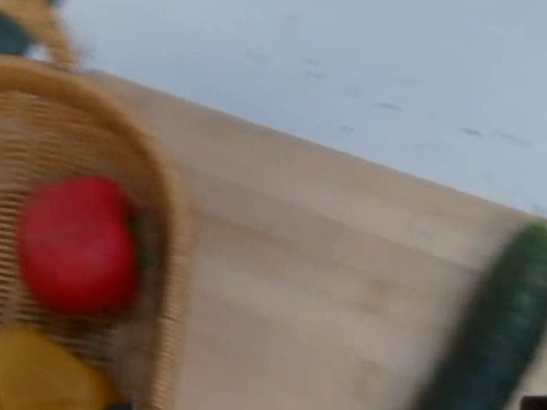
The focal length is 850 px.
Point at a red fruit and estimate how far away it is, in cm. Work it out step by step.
Position in the image: (79, 242)
Opposite edges: (70, 179), (85, 314)
Apparent span = sqrt((85 - 70)**2 + (314 - 179)**2) = 136 px
True span ~ 7.2 cm
Depth = focal length * true span / apparent span = 850 * 7.2 / 136 = 45.0 cm
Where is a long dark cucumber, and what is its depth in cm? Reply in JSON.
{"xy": [460, 407], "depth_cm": 40.4}
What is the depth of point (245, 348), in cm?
47.8
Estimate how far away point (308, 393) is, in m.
0.460
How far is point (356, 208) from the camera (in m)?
0.513
